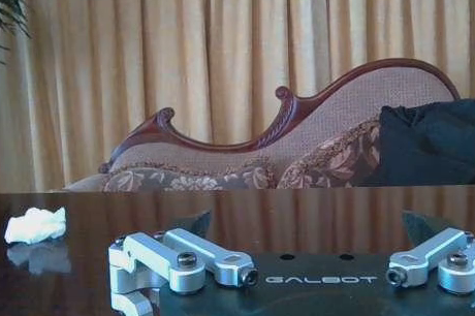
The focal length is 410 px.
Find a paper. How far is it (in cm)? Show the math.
Location: (38, 225)
Edges: (35, 208), (35, 243)
Apparent size = 243 - 208 = 35 px
Actual size ≈ 4.2 cm
Distance from the camera = focal length · actual size / apparent size = 410 · 4.2 / 35 = 49.2 cm
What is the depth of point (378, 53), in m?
2.354
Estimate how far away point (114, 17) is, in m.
2.401
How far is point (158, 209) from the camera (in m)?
0.591
